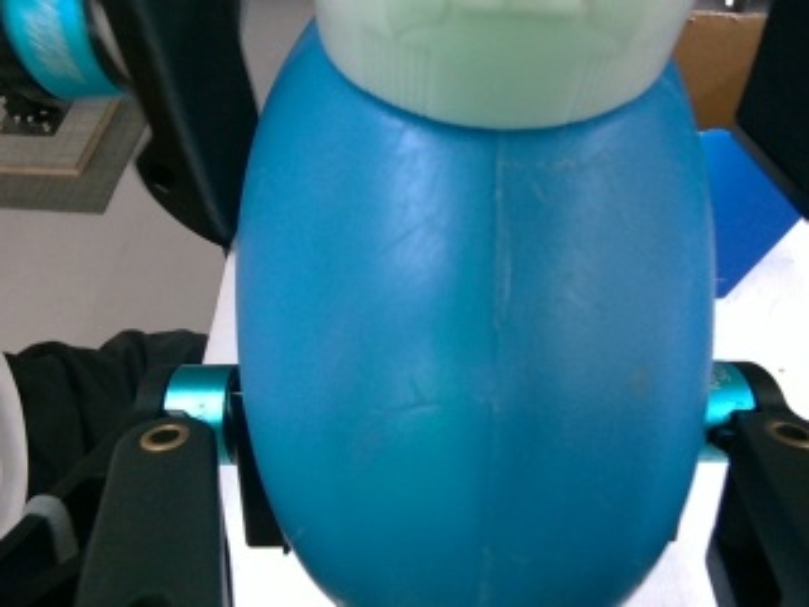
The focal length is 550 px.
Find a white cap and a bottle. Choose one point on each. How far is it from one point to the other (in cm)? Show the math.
White cap: at (494, 64), depth ~ 3.6 cm
Bottle: at (476, 254), depth ~ 4.1 cm
Difference in the image plane ~ 1.2 cm
Depth difference = 4.1 - 3.6 = 0.5 cm
Total distance = sqrt(difference in the image plane**2 + depth difference**2) = sqrt(1.2**2 + 0.5**2) = 1.3 cm
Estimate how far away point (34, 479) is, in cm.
34.7
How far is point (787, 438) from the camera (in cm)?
5.5
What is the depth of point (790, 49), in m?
0.07
